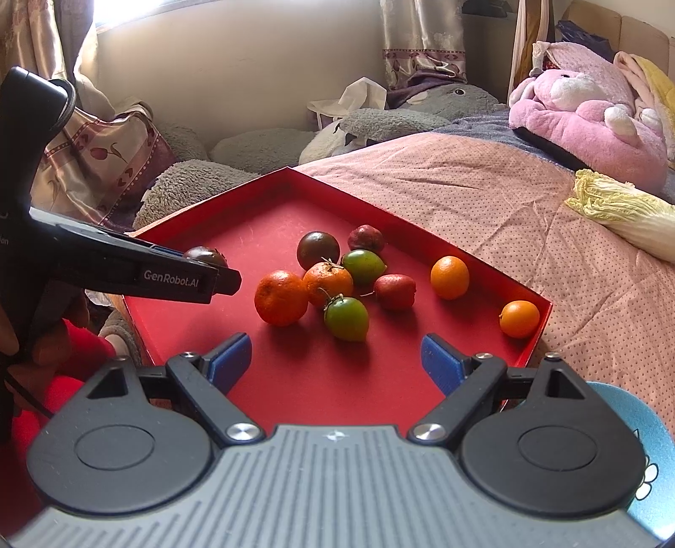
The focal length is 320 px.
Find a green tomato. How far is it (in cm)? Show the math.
Location: (345, 316)
Endpoints: (324, 314), (368, 322)
Span in pixels = sqrt((368 - 324)**2 + (322 - 314)**2) = 45 px
True span ~ 3.2 cm
Depth = focal length * true span / span in pixels = 320 * 3.2 / 45 = 22.8 cm
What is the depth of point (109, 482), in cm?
3.2
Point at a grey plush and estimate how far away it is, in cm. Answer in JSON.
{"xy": [261, 151], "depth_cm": 102.7}
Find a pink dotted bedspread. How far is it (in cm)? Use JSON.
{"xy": [490, 198], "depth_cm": 36.7}
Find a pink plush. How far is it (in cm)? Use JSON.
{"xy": [563, 107], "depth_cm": 44.0}
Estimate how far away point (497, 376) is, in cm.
7.5
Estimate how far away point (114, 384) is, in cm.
6.8
